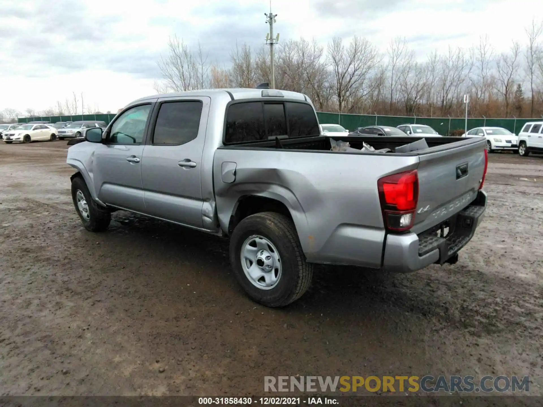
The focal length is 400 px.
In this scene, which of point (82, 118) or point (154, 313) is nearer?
point (154, 313)

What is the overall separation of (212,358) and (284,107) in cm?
297

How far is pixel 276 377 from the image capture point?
276 cm

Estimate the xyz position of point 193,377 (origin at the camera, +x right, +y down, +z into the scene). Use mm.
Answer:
(-533, 1193, 2754)

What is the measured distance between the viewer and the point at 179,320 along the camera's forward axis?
348 cm

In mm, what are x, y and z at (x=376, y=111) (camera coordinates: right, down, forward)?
(12490, -11007, 47812)

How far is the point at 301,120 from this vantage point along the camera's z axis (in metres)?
5.01

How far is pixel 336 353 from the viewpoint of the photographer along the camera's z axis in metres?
3.01

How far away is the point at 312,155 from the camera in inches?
125

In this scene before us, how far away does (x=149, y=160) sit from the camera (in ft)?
14.8

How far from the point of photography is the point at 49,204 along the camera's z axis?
829 centimetres

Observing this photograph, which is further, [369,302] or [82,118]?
[82,118]

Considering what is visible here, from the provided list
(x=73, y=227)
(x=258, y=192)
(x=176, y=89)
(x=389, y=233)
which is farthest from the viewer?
(x=176, y=89)

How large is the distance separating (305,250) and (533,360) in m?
1.82

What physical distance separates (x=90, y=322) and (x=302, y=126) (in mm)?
3190

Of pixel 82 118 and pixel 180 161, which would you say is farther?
pixel 82 118

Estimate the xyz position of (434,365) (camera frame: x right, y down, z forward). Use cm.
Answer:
(116, 115, 286)

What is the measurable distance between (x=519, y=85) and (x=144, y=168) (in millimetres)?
49913

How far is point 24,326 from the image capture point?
3432 millimetres

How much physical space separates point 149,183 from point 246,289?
1.75 m

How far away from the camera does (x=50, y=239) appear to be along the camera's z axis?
19.1ft

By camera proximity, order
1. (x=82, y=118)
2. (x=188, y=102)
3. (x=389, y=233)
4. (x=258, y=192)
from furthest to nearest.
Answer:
(x=82, y=118)
(x=188, y=102)
(x=258, y=192)
(x=389, y=233)

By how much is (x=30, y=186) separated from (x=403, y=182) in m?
10.9
